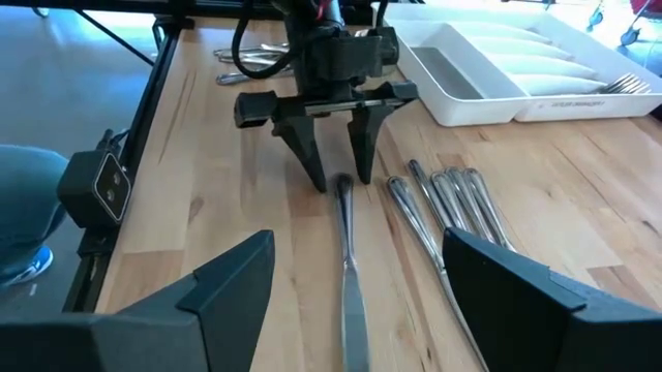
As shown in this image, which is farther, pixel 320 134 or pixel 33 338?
pixel 320 134

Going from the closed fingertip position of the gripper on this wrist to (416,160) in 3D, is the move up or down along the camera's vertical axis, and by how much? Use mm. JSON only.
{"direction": "up", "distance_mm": 48}

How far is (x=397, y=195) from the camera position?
33.3 centimetres

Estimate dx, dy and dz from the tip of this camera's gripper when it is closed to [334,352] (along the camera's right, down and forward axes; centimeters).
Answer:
(-0.8, 9.6, 12.0)

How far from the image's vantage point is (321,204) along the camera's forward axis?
0.32 meters

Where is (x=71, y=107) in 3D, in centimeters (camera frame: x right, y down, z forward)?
(-125.9, -38.5, 160.7)

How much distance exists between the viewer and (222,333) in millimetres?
65

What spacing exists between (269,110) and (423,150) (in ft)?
0.64

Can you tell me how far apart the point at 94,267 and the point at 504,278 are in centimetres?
28.0

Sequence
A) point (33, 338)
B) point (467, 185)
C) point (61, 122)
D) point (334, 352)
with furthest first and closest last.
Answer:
point (61, 122) > point (467, 185) > point (334, 352) > point (33, 338)

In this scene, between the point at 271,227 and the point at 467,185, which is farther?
the point at 467,185

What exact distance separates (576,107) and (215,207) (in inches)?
18.78

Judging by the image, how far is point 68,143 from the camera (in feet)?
4.76

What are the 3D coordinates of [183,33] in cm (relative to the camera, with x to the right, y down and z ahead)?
(-22.9, -23.8, 51.5)

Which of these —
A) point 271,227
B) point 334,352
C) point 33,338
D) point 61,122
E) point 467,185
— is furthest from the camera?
point 61,122

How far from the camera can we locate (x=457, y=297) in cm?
9.7

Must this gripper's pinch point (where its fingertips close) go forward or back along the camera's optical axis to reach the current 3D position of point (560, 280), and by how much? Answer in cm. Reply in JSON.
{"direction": "back", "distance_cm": 3.9}

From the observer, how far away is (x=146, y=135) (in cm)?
35.1

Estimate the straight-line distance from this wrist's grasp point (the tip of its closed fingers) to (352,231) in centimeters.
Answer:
19.1

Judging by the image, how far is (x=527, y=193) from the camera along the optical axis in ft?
1.19

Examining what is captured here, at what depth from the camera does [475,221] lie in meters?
0.32

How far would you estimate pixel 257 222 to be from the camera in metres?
0.29

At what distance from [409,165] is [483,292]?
29.2cm

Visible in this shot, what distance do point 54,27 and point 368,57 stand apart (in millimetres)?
2718

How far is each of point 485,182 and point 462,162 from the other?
3.4 centimetres

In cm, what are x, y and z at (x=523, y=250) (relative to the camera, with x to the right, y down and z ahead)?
(17.9, 5.9, 30.9)

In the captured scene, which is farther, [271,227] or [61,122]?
[61,122]
